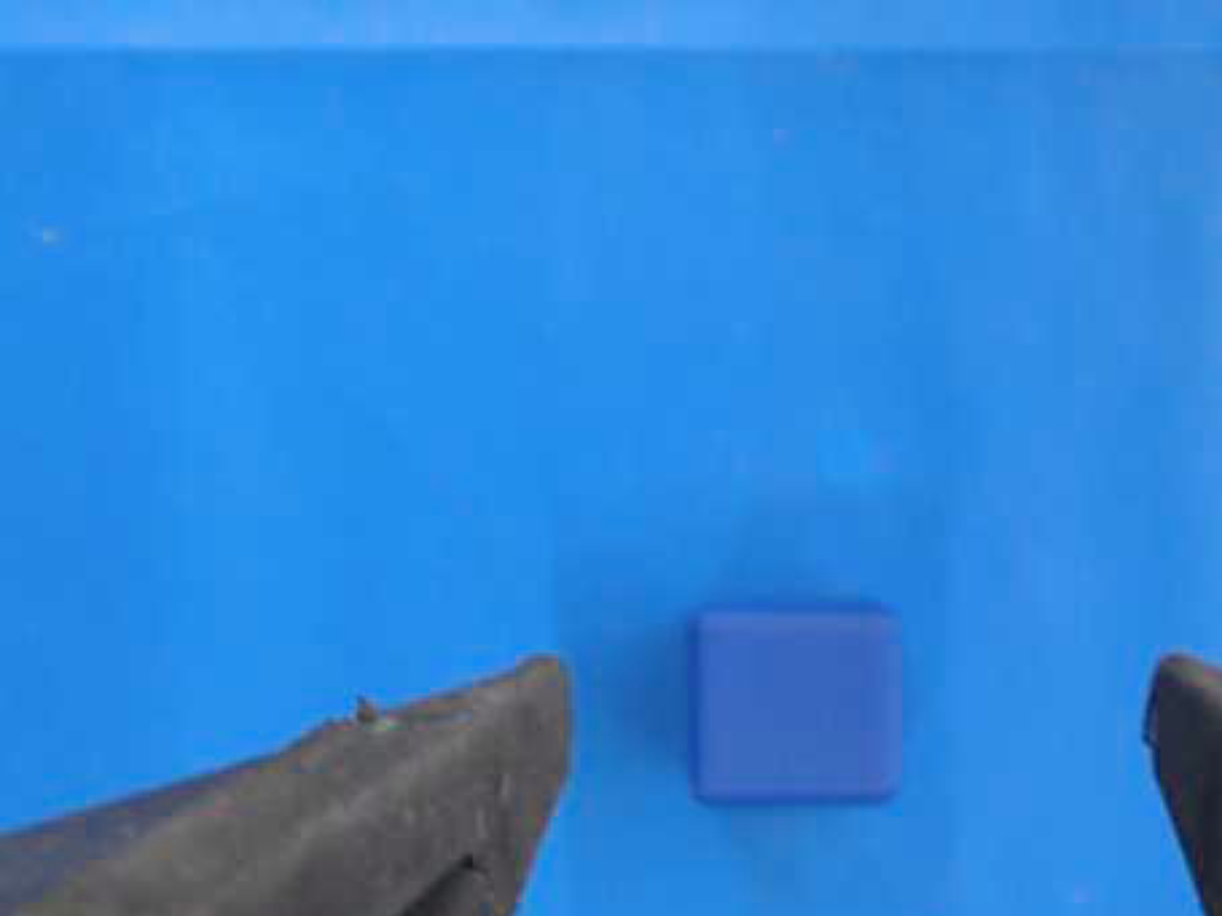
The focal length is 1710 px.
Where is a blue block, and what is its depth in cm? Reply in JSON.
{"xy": [799, 699], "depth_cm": 30.8}
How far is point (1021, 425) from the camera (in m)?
0.357
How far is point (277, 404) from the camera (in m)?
0.351
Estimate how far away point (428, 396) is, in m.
0.352
